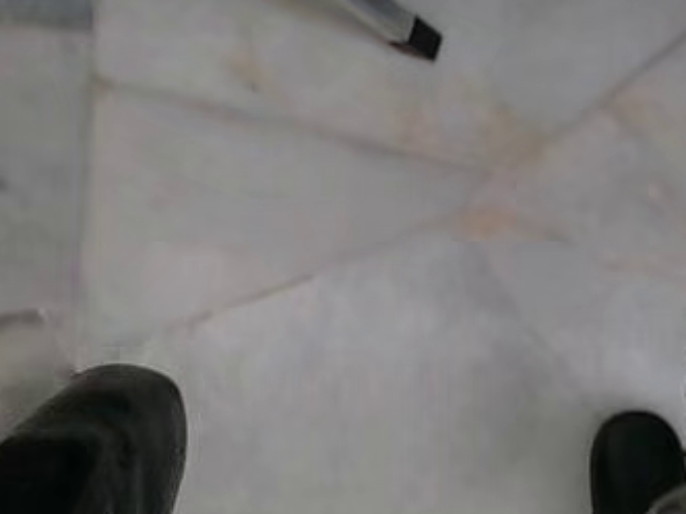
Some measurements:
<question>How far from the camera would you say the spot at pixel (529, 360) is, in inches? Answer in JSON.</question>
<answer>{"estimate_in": 25.1}</answer>
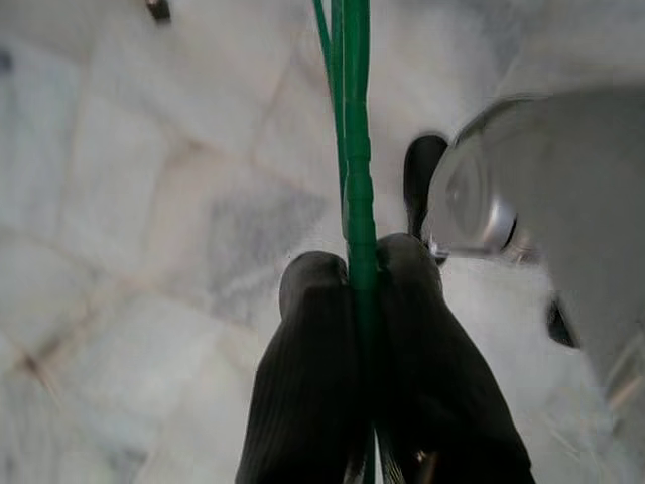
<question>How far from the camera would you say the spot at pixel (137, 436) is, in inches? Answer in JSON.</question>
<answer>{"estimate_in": 28.0}</answer>
